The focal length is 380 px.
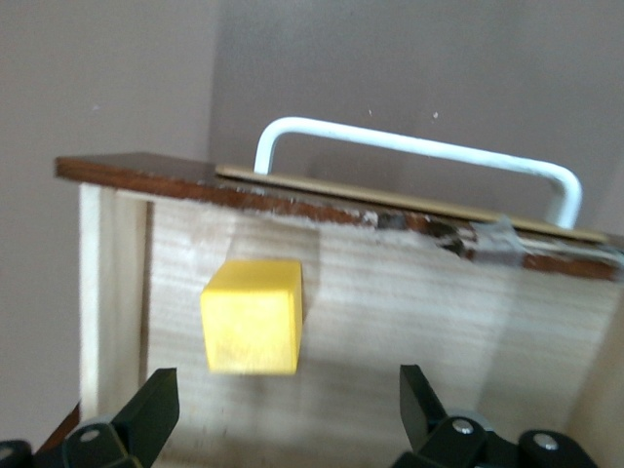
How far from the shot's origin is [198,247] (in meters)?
0.240

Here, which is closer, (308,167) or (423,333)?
(423,333)

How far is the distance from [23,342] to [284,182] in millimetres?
395

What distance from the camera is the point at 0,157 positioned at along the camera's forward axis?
34.2 cm

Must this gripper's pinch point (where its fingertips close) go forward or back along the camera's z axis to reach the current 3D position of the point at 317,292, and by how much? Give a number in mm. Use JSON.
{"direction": "forward", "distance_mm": 92}

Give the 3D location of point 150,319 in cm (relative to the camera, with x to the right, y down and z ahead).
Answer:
(-11.1, 5.7, 25.4)

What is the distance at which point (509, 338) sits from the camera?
25.6 centimetres

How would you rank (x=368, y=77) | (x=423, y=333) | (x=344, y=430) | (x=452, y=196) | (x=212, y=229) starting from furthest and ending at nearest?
1. (x=452, y=196)
2. (x=368, y=77)
3. (x=344, y=430)
4. (x=423, y=333)
5. (x=212, y=229)

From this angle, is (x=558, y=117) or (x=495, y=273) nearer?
(x=495, y=273)

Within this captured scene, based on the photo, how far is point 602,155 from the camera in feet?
1.021

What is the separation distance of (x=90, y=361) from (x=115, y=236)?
7.1cm

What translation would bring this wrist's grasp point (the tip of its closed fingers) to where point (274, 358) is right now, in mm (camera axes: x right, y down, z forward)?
(-11, 9, 46)

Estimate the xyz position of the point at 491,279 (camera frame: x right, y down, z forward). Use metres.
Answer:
(0.115, 0.028, 0.243)

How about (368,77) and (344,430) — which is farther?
(368,77)

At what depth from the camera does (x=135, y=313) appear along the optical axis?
0.237 metres

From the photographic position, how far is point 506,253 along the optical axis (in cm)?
16.8

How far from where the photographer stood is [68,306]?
38.6cm

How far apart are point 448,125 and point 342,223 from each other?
0.648ft

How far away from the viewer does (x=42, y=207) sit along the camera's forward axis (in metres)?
0.355

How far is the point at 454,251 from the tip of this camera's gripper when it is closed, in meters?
0.091

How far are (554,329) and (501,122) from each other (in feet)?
0.549

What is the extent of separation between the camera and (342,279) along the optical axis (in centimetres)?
25.2

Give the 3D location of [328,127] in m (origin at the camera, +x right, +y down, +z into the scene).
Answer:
(0.007, -0.054, 0.187)

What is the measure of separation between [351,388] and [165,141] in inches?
10.04

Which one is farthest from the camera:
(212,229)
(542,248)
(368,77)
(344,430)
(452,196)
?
(452,196)

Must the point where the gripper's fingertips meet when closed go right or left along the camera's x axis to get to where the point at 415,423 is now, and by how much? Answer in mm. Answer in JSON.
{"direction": "right", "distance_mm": 44}

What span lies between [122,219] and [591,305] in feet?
0.957
